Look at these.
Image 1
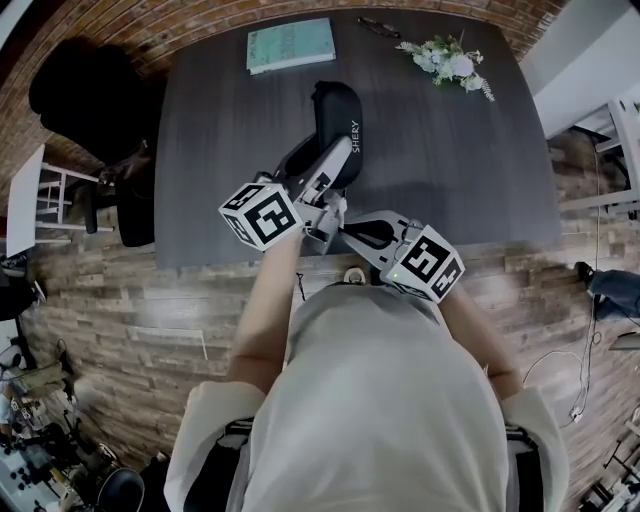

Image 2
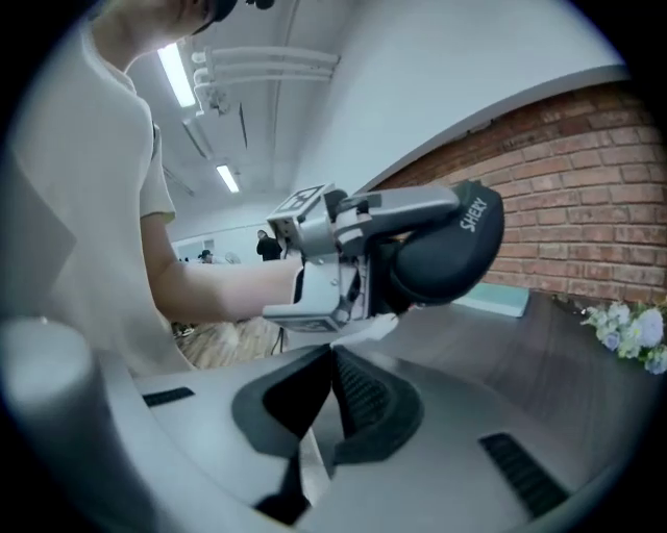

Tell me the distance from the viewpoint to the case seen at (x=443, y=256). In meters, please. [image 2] The case seen at (x=443, y=256) sits about 0.10 metres away.
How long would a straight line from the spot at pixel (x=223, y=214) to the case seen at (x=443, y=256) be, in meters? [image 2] Best guess: 5.37 metres.
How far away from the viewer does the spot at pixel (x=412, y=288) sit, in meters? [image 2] Roughly 0.11 metres from the viewpoint.
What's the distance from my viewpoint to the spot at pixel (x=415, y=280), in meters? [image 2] Somewhere near 0.11 metres.
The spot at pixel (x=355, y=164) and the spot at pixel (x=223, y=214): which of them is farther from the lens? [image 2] Looks like the spot at pixel (x=223, y=214).
